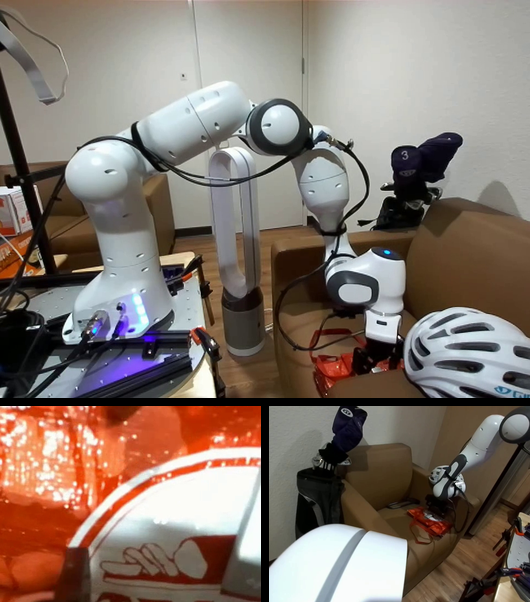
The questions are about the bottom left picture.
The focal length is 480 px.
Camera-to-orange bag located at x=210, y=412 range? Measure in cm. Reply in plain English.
Maybe 17.9 cm.
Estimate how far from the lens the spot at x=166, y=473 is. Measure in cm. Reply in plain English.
Close to 19.1 cm.
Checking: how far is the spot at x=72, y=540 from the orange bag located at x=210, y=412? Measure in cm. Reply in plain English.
Close to 7.9 cm.
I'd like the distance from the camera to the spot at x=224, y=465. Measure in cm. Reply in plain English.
Roughly 18.7 cm.
